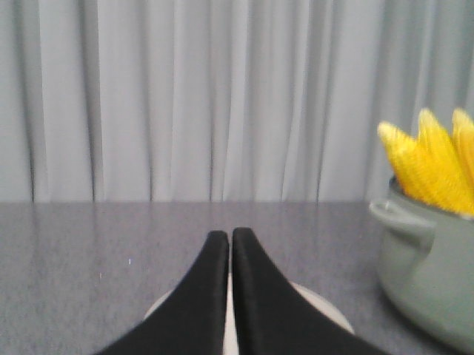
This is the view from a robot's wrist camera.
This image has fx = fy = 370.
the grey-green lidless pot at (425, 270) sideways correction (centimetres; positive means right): 18.7
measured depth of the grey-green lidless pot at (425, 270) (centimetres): 35.1
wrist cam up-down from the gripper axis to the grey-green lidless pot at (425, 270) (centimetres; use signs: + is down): 15.3
